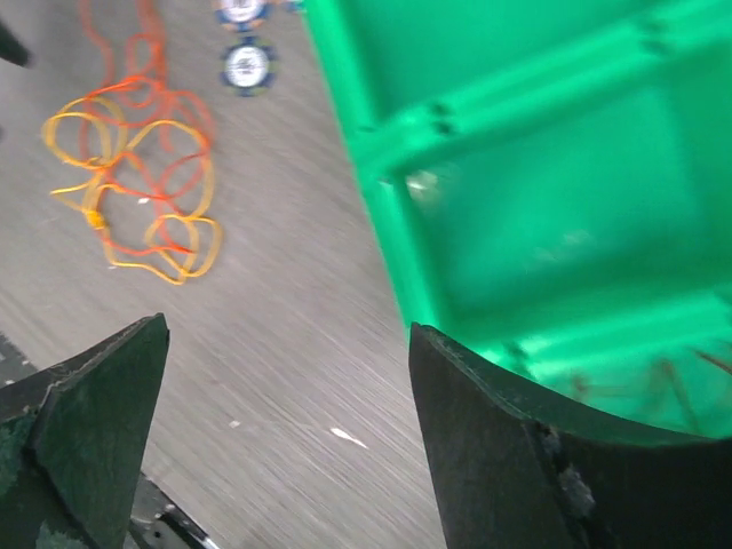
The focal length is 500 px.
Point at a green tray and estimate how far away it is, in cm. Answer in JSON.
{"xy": [561, 125], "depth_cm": 28.3}
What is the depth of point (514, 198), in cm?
29.7
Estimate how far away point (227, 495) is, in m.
0.394
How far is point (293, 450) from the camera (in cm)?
37.0
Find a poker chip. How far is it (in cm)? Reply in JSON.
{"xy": [251, 62], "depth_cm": 33.9}
